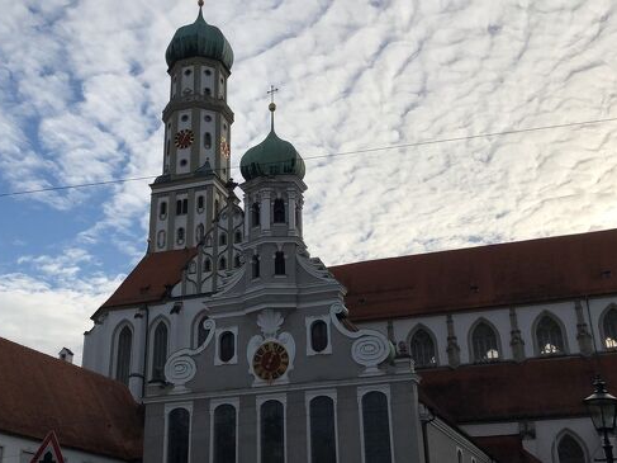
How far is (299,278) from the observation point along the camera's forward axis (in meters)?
33.7

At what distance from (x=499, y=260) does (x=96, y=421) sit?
2535 cm

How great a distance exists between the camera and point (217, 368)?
33063 millimetres

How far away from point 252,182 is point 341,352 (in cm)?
918

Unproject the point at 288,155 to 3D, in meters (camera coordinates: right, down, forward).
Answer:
(-0.90, -3.35, 36.93)

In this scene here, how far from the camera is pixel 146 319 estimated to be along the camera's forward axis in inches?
1898

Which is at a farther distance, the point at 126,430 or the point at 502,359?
the point at 502,359

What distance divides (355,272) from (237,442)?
73.6ft

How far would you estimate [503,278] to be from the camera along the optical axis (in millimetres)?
47989

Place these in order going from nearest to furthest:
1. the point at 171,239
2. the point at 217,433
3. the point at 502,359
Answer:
1. the point at 217,433
2. the point at 502,359
3. the point at 171,239

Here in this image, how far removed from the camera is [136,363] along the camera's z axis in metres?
46.9

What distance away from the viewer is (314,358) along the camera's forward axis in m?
31.9

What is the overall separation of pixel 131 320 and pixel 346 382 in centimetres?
2130

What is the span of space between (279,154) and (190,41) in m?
28.1

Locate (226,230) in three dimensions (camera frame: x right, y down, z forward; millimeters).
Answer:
(-4773, -74, 48433)

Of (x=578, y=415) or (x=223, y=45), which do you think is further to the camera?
(x=223, y=45)

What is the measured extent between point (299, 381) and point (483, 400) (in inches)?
572

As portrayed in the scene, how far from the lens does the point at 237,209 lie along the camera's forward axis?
4880cm

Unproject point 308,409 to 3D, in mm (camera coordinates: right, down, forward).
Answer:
(-3, 6587, 31170)

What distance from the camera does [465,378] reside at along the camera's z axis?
146ft

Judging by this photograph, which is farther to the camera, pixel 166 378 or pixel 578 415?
pixel 578 415

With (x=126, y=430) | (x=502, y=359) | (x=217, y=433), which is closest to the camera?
(x=217, y=433)

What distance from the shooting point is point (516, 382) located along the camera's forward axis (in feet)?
142
